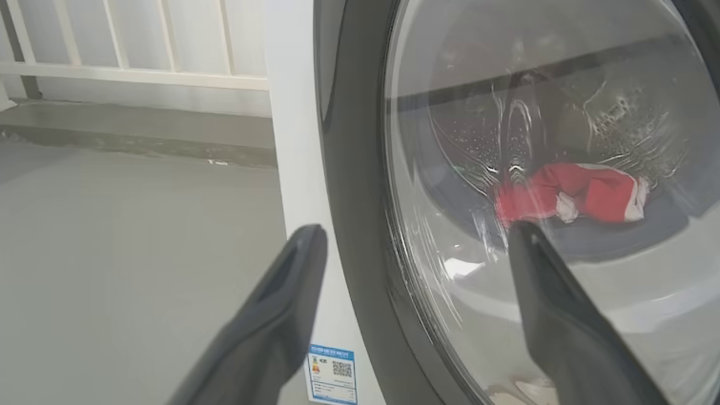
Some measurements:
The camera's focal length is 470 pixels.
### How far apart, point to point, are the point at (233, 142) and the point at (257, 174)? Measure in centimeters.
roughly 11 cm

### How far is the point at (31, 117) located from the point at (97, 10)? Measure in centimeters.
roughly 42 cm

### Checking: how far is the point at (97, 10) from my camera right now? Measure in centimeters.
roughly 124 cm

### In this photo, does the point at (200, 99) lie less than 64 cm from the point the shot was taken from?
no

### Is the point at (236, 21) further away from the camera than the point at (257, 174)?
no

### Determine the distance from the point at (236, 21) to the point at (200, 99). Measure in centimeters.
roughly 29 cm

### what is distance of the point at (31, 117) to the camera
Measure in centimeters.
roughly 143 cm

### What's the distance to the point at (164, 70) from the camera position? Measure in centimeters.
roughly 128 cm

